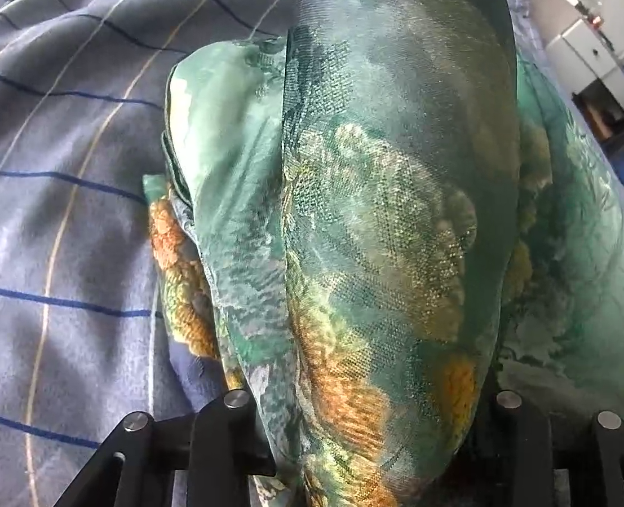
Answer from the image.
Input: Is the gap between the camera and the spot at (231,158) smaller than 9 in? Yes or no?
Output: yes
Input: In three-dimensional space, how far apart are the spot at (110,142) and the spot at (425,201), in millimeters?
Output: 161 mm
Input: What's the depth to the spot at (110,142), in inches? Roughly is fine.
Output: 6 in
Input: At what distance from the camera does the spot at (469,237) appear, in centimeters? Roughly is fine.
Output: 6 cm
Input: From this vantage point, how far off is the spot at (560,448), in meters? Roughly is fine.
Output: 0.06 m
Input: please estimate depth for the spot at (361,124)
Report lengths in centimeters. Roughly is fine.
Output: 6 cm
